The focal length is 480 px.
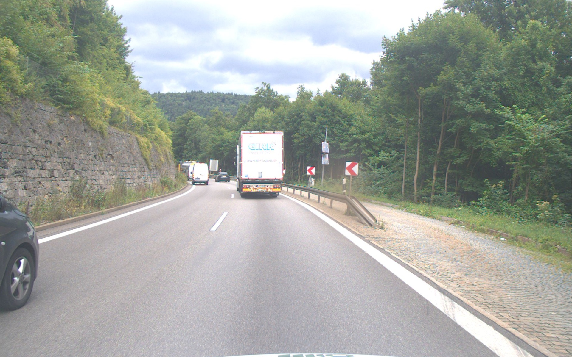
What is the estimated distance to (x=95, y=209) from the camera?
1808 centimetres

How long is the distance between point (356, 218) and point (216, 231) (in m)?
6.62

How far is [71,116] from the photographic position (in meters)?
20.1

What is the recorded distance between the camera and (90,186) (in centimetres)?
2012

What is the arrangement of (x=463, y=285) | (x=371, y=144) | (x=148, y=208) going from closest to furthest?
(x=463, y=285), (x=148, y=208), (x=371, y=144)

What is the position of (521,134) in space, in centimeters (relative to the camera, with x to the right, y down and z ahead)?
(1121, -189, 2334)

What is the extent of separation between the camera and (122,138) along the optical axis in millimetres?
27836

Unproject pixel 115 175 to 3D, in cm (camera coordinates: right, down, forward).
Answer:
(-892, -1, 2453)

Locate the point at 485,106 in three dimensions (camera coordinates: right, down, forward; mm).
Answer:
(11437, -3853, 28302)

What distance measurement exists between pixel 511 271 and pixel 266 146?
2020 cm

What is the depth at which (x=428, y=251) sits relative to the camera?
10.8 m

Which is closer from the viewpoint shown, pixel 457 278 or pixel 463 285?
pixel 463 285

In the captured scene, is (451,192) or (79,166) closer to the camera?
(79,166)

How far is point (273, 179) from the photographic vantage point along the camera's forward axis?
28.1 meters

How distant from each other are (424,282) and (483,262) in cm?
334

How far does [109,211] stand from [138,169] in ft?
39.0

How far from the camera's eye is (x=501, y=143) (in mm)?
29455

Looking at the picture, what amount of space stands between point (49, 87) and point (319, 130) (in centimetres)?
5078

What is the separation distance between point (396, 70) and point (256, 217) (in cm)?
2257

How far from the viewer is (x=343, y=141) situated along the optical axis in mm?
67638

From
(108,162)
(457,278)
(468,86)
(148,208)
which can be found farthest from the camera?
(468,86)

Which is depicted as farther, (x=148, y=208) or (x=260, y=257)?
(x=148, y=208)

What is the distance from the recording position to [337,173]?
240 feet
